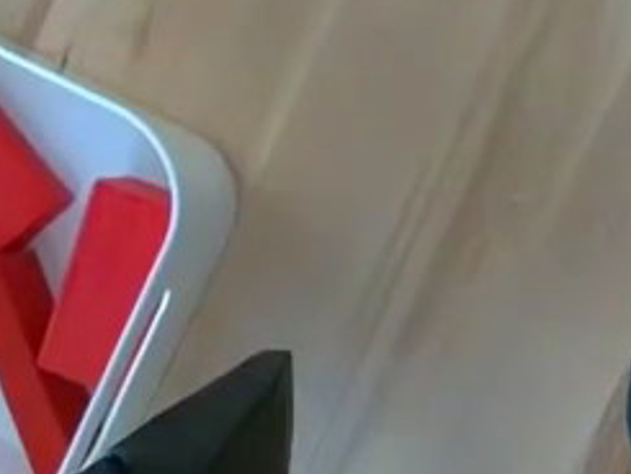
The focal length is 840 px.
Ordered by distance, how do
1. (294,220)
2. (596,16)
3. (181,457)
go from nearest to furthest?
(181,457) → (596,16) → (294,220)

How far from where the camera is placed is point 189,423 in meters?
0.08

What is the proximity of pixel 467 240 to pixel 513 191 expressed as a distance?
0.02 meters

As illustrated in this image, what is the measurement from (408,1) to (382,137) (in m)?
0.04

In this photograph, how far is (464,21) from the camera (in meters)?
0.26

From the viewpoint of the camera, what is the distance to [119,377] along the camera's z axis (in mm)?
208

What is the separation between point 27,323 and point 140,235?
0.173 ft

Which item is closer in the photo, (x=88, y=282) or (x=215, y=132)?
(x=88, y=282)

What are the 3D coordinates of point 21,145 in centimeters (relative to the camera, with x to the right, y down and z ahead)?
(-9.4, -3.0, 28.2)

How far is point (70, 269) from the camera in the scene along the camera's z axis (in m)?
0.26

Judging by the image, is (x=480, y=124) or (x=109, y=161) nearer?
(x=480, y=124)

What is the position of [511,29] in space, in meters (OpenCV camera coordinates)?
(0.062, -0.065, 0.258)

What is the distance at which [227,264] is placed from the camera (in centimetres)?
28.3

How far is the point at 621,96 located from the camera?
0.831 ft

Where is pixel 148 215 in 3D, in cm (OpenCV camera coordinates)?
(-4.8, -0.6, 25.2)

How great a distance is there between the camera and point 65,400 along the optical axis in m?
0.27

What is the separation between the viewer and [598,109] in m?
0.26

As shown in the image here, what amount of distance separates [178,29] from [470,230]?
115 millimetres

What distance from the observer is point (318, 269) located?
27.7cm

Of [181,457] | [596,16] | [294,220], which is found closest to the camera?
[181,457]

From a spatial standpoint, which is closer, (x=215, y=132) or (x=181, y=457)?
(x=181, y=457)

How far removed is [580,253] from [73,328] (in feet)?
0.52

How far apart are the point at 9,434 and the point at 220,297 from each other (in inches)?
3.49
